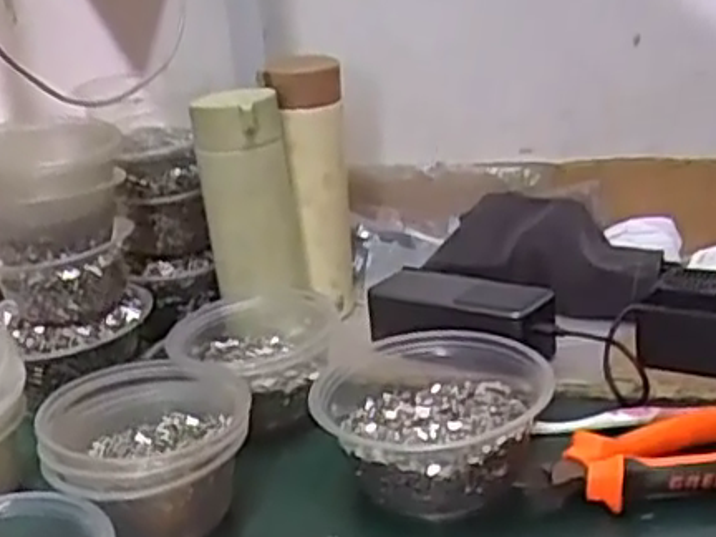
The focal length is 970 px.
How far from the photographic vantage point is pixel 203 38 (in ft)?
2.613

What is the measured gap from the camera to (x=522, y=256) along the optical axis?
0.724 meters

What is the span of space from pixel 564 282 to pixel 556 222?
4.6 centimetres

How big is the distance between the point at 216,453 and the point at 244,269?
19.7cm

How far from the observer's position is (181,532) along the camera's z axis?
52.2 cm

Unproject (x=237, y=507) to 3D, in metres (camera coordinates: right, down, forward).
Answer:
(-0.072, 0.142, 0.565)

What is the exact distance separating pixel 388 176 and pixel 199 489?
41.0 centimetres

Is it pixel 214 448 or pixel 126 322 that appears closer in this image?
pixel 214 448

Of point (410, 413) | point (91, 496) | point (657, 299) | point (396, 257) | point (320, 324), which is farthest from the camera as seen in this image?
point (396, 257)

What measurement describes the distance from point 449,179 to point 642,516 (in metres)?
0.391

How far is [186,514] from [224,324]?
0.657 feet

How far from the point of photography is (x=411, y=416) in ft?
1.861

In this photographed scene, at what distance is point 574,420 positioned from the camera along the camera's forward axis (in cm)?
59.7

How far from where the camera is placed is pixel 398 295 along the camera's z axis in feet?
2.277

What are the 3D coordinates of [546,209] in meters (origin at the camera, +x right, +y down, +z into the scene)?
(0.141, -0.044, 0.735)

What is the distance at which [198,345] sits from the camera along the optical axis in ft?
2.159

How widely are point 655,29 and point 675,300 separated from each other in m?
0.232

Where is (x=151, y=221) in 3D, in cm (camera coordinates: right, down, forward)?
(-16.4, -3.7, 76.0)

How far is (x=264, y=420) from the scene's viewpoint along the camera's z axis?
62.8cm

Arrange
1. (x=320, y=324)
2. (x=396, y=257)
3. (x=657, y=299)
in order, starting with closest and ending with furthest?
(x=657, y=299)
(x=320, y=324)
(x=396, y=257)

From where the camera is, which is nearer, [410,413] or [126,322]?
[410,413]

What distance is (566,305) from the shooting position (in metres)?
0.719

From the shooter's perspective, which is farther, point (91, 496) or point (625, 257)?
point (625, 257)
